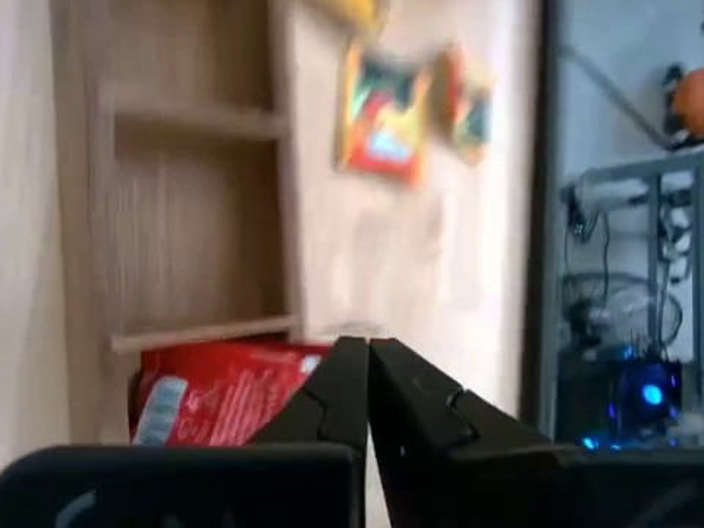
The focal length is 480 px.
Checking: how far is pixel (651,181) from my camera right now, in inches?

100.2 inches.

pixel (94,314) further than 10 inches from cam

Nope.

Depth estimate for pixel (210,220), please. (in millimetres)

214 millimetres.

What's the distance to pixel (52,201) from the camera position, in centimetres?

17.1 centimetres.

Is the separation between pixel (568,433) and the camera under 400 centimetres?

Yep.

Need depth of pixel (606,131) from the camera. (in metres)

2.641 metres.

